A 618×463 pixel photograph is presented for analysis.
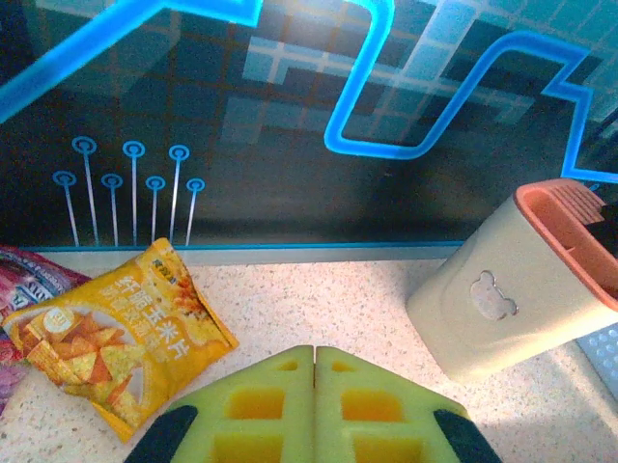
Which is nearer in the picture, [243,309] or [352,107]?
[352,107]

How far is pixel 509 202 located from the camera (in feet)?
1.098

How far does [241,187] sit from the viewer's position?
1.271 ft

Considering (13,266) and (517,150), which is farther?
(517,150)

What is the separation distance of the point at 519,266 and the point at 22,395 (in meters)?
0.418

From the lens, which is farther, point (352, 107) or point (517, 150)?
point (517, 150)

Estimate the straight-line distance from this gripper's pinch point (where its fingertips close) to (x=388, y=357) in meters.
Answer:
0.354

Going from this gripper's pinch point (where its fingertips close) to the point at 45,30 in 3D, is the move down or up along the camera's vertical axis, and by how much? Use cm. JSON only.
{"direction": "up", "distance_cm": 15.9}

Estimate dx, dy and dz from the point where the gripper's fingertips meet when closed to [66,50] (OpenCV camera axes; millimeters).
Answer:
(-160, -152, 150)

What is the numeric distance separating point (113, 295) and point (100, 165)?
112 mm

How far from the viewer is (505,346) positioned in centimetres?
35.4

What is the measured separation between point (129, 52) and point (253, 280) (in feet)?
0.824

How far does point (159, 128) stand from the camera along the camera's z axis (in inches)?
12.09

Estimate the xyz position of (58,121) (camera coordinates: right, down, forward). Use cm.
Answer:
(-18.9, -8.3, 28.0)

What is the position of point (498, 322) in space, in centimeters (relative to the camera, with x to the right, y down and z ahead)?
(17.8, 8.6, 35.1)

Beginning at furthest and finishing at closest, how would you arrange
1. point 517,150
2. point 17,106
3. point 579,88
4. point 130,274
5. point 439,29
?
point 517,150 > point 579,88 > point 130,274 > point 439,29 > point 17,106

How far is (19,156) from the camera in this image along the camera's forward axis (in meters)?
0.294

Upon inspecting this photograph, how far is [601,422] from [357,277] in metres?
0.350

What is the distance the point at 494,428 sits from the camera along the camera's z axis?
40.8 cm

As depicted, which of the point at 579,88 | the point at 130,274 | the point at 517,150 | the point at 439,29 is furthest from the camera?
the point at 517,150

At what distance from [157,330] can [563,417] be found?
475mm

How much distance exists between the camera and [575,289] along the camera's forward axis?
0.951ft

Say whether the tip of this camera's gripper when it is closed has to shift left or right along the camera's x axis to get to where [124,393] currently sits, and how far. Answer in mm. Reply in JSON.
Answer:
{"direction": "left", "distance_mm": 145}

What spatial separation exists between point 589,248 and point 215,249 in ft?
1.228

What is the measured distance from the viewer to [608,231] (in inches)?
12.55

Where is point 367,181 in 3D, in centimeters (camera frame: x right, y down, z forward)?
(6.7, -5.6, 43.1)

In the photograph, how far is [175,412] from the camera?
6.2cm
